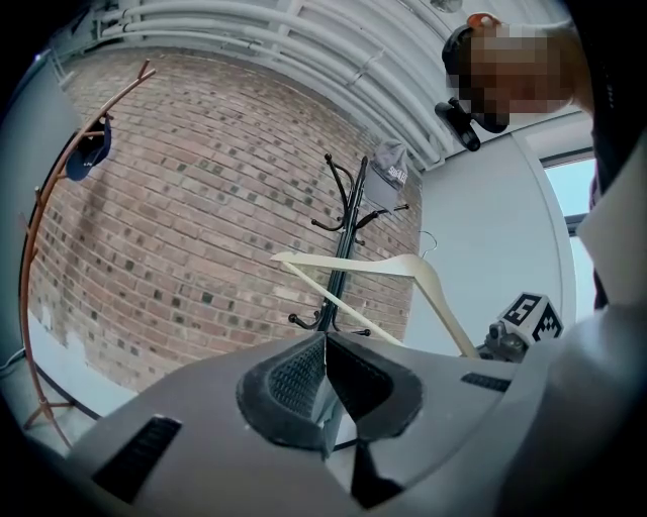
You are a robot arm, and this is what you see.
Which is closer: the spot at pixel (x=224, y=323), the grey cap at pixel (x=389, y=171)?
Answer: Should be the grey cap at pixel (x=389, y=171).
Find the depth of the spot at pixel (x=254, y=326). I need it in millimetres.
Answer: Close to 599 mm.
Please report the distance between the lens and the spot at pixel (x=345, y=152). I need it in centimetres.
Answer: 91.4 cm, roughly.
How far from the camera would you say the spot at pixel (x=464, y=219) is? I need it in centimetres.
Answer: 97.7 cm.
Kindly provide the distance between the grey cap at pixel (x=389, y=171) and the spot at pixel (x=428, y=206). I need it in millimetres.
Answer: Around 1265 mm.
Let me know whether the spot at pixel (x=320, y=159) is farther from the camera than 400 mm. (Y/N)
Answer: Y.
